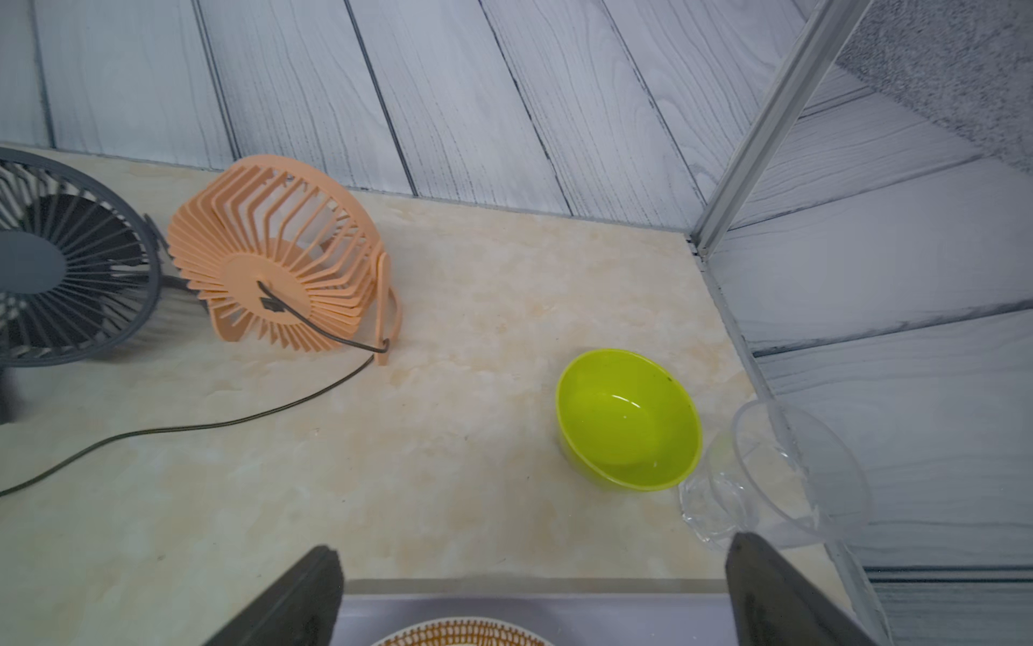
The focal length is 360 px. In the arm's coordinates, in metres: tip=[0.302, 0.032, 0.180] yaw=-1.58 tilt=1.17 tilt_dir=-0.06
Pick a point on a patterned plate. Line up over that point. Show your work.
Patterned plate: at (479, 626)
Where the gripper would land: (487, 619)
Error right in the image ≈ -0.005 m
Error up in the image ≈ -0.003 m
Image right, in the arm's axes = (cos(yaw), sin(yaw)) = (cos(-1.58), sin(-1.58)) = (-0.009, -1.000)
Image up, in the arm's axes = (-sin(yaw), cos(yaw)) = (1.000, -0.009)
Move = error right * image right + error up * image up = -0.005 * (-0.009, -1.000) + (-0.003) * (1.000, -0.009) = (-0.003, 0.005) m
Goal = tip + move = (0.302, 0.032) + (-0.003, 0.005) = (0.299, 0.037) m
Length of the move = sqrt((-0.003)^2 + 0.005^2) = 0.006 m
Already lined up (within 0.02 m)? 0.006 < 0.02, so yes
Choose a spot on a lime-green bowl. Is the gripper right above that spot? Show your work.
Lime-green bowl: at (625, 411)
Where the gripper would land: (487, 619)
Error right in the image ≈ 0.114 m
Error up in the image ≈ 0.142 m
Image right, in the arm's axes = (cos(yaw), sin(yaw)) = (cos(-1.58), sin(-1.58)) = (-0.009, -1.000)
Image up, in the arm's axes = (-sin(yaw), cos(yaw)) = (1.000, -0.009)
Move = error right * image right + error up * image up = 0.114 * (-0.009, -1.000) + 0.142 * (1.000, -0.009) = (0.141, -0.115) m
Goal = tip + move = (0.302, 0.032) + (0.141, -0.115) = (0.443, -0.083) m
Length of the move = sqrt(0.141^2 + (-0.115)^2) = 0.182 m
Lined up (within 0.02 m)? 0.182 >= 0.02, so no
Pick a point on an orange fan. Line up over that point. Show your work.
Orange fan: at (274, 227)
Where the gripper would land: (487, 619)
Error right in the image ≈ -0.177 m
Error up in the image ≈ 0.211 m
Image right, in the arm's axes = (cos(yaw), sin(yaw)) = (cos(-1.58), sin(-1.58)) = (-0.009, -1.000)
Image up, in the arm's axes = (-sin(yaw), cos(yaw)) = (1.000, -0.009)
Move = error right * image right + error up * image up = -0.177 * (-0.009, -1.000) + 0.211 * (1.000, -0.009) = (0.213, 0.175) m
Goal = tip + move = (0.302, 0.032) + (0.213, 0.175) = (0.515, 0.207) m
Length of the move = sqrt(0.213^2 + 0.175^2) = 0.276 m
Already lined up (within 0.02 m)? 0.276 >= 0.02, so no
